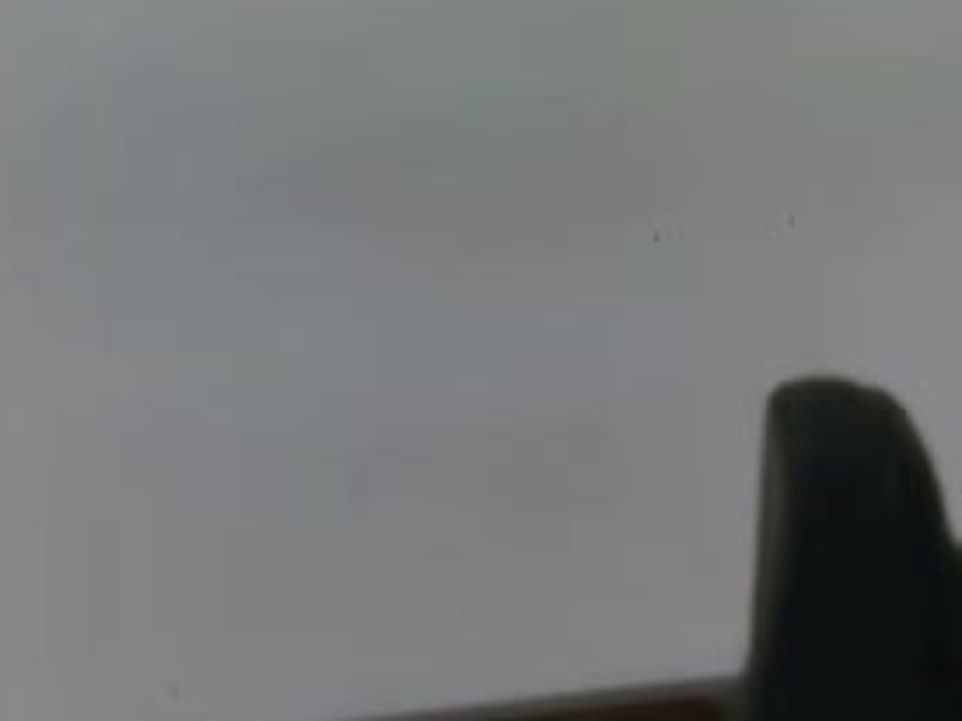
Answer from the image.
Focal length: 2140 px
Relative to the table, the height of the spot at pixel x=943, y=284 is 0 cm.
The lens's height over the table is 47 cm.
